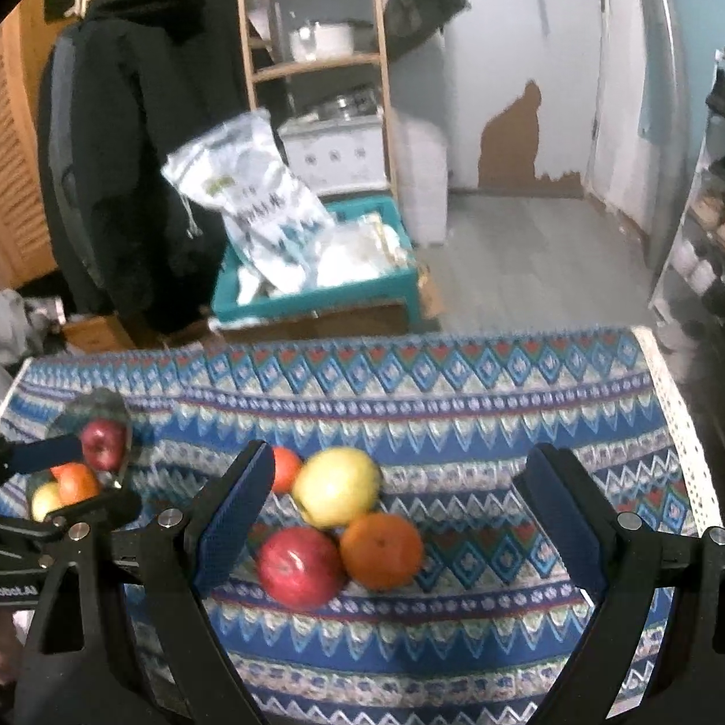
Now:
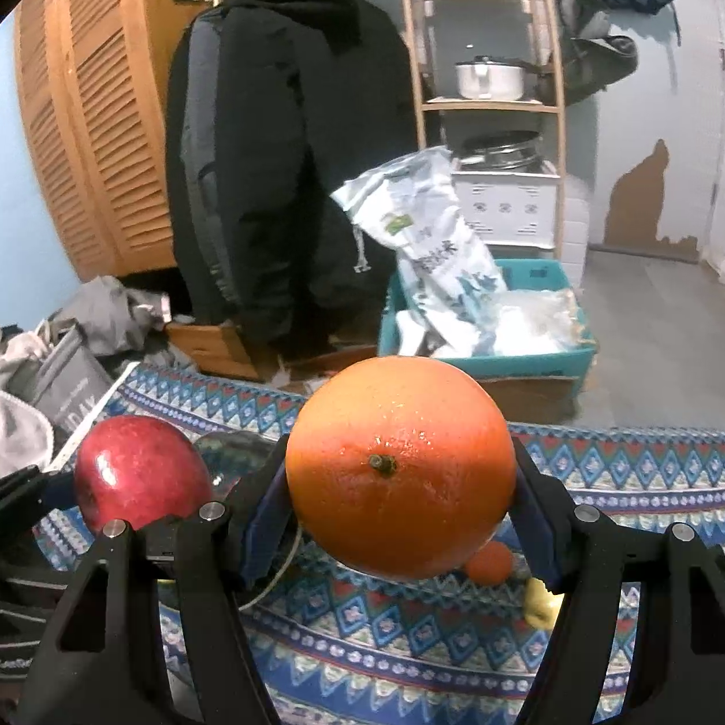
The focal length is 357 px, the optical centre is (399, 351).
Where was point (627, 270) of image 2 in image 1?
[503, 210]
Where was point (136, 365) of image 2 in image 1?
[31, 361]
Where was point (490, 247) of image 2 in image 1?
[322, 196]
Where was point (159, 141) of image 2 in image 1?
[33, 154]
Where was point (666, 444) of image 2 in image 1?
[484, 344]
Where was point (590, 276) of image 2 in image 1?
[463, 219]
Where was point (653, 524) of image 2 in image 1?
[473, 428]
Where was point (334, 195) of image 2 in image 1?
[162, 171]
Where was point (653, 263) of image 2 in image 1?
[534, 201]
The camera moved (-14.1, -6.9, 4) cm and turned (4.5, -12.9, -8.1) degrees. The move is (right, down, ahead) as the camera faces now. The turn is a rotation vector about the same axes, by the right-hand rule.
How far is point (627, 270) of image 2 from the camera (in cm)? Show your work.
In image 1: (503, 210)
Lens distortion: too large to triangulate
Depth by eye ≈ 129.1 cm
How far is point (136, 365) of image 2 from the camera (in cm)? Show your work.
In image 1: (31, 361)
Lens distortion: too large to triangulate
Depth by eye ≈ 57.4 cm
